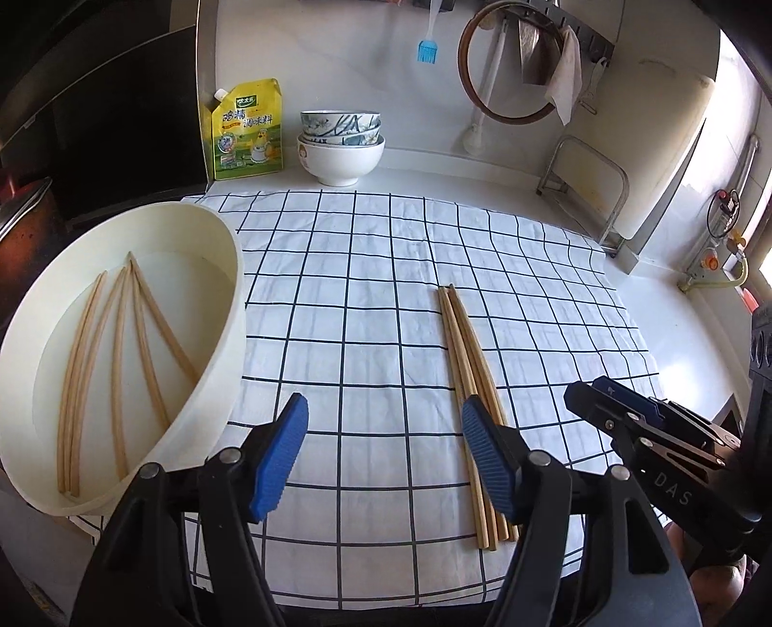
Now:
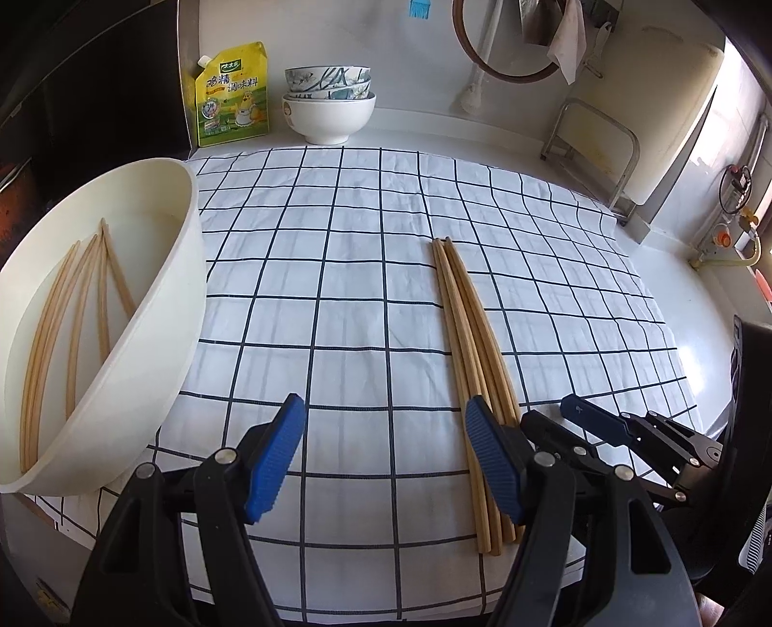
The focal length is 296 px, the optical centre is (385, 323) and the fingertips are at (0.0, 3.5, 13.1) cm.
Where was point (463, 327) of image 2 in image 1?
[464, 366]
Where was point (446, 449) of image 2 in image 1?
[451, 466]
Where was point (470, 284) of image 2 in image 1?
[470, 327]
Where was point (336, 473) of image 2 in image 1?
[365, 486]
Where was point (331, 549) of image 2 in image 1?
[362, 547]
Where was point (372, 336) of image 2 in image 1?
[390, 375]
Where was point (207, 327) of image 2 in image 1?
[247, 365]
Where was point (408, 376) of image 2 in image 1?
[420, 408]
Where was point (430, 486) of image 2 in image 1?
[440, 496]
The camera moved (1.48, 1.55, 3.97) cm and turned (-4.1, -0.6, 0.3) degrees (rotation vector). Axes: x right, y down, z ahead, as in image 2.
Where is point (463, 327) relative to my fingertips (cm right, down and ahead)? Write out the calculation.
In image 1: (464, 366)
Lens distortion: too large to triangulate
Depth ≈ 19.1 cm
Right of the camera ≈ 5.2 cm
Down from the camera ≈ 0.3 cm
Offset = (right, down, depth) − fingertips = (5.2, 0.3, 19.1) − (0.0, 3.5, 13.1) = (5.2, -3.2, 6.0) cm
Would the fingertips close on that exact spot? no
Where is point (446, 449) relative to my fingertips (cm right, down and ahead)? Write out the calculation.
In image 1: (451, 466)
Lens distortion: too large to triangulate
Depth ≈ 15.2 cm
Right of the camera ≈ 3.4 cm
Down from the camera ≈ 7.0 cm
Offset = (right, down, depth) − fingertips = (3.4, 7.0, 15.2) − (0.0, 3.5, 13.1) = (3.4, 3.5, 2.1) cm
Would the fingertips close on that exact spot? no
